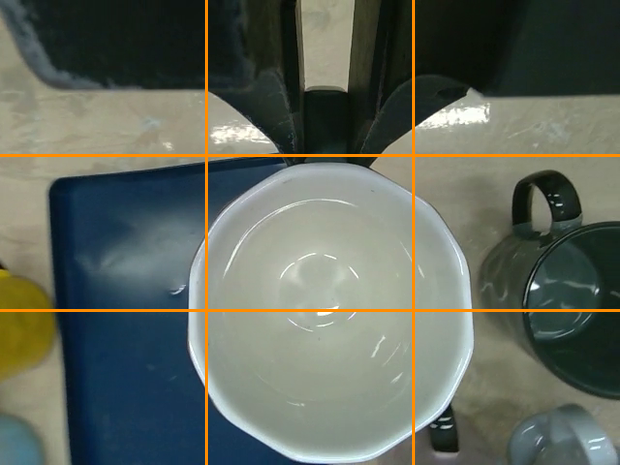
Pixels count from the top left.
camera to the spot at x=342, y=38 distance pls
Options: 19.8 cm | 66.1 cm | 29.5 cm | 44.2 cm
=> 29.5 cm
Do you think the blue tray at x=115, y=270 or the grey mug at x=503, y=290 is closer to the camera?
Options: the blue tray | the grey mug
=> the grey mug
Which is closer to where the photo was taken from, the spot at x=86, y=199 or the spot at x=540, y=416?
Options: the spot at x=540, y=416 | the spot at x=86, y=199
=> the spot at x=540, y=416
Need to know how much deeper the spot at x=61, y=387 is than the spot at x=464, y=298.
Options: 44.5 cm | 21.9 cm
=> 21.9 cm
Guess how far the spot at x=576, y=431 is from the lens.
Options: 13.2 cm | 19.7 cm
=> 19.7 cm
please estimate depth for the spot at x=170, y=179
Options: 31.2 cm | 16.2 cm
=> 31.2 cm
